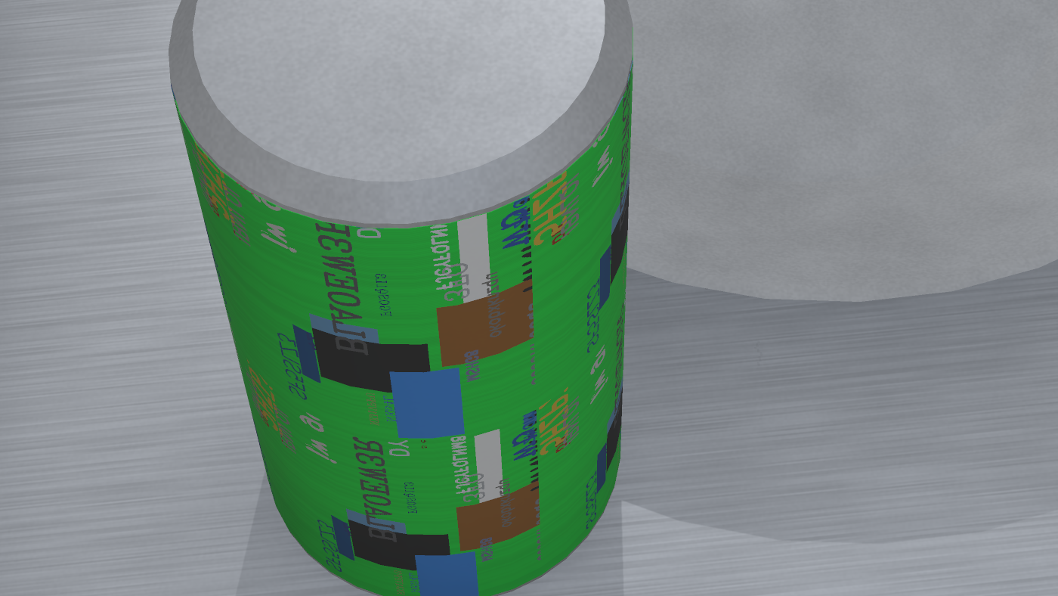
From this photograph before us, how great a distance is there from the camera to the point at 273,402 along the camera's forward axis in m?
0.336

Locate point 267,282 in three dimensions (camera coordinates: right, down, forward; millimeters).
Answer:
(-38, -2, 302)

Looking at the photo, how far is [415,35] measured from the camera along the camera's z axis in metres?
0.293

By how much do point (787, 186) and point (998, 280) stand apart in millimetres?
46

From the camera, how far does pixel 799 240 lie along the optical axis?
1.328 feet

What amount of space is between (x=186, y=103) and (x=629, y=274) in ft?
0.479

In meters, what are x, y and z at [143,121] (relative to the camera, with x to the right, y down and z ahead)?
(-0.081, -0.037, 0.443)

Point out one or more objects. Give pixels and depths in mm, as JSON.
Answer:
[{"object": "can", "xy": [421, 269], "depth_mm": 288}]

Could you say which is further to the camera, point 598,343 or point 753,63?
point 753,63

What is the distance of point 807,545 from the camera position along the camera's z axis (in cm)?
38.3

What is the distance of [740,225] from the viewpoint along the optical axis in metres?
0.410

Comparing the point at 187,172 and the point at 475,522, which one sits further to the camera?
the point at 187,172

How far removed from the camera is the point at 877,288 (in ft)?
1.268

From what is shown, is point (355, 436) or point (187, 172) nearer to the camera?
point (355, 436)

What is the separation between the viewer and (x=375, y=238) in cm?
28.2

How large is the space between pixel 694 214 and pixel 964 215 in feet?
0.172

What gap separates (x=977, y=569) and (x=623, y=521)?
0.065 metres

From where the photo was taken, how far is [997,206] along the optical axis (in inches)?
16.10
